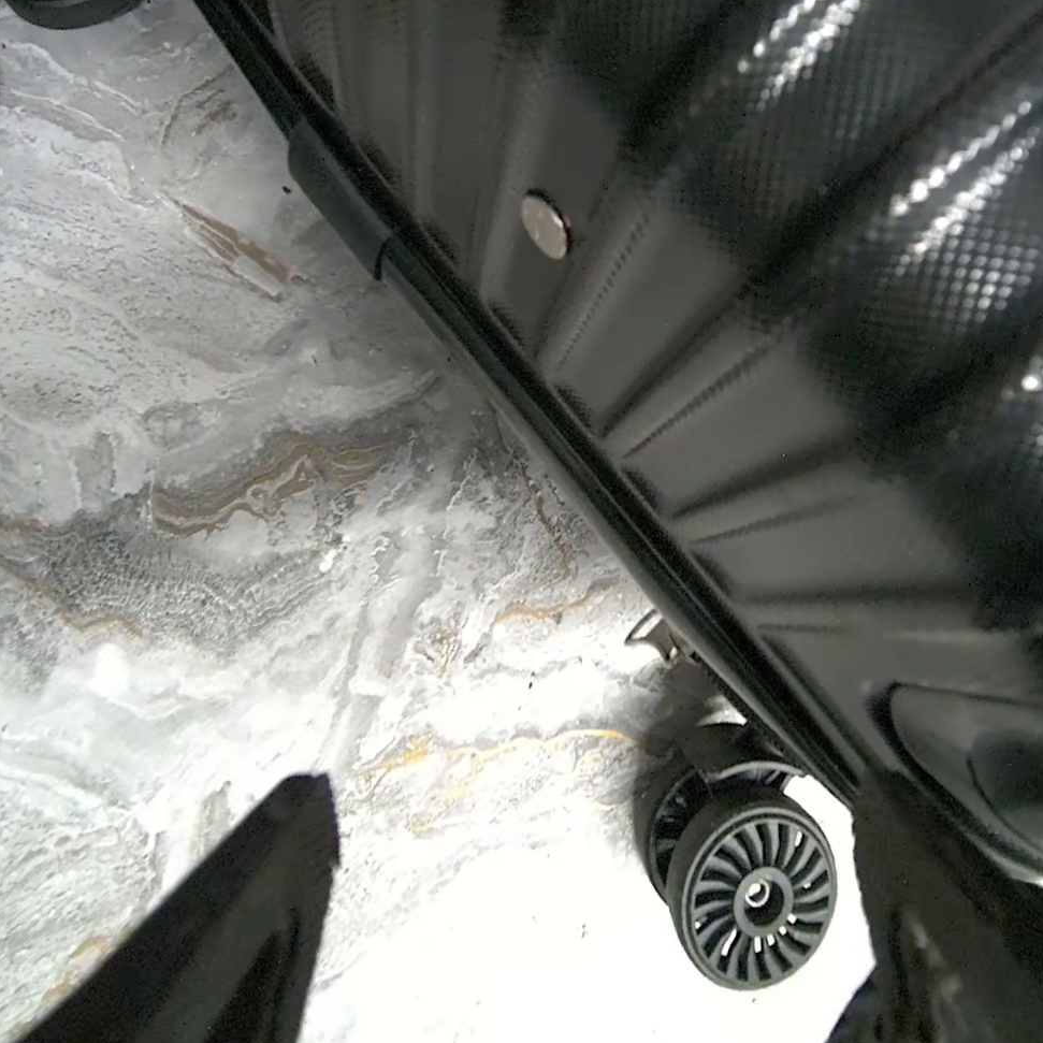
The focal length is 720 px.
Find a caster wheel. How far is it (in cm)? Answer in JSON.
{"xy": [749, 872], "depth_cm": 22.2}
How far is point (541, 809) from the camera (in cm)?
24.6
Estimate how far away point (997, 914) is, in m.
0.068
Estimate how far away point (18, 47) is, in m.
0.263
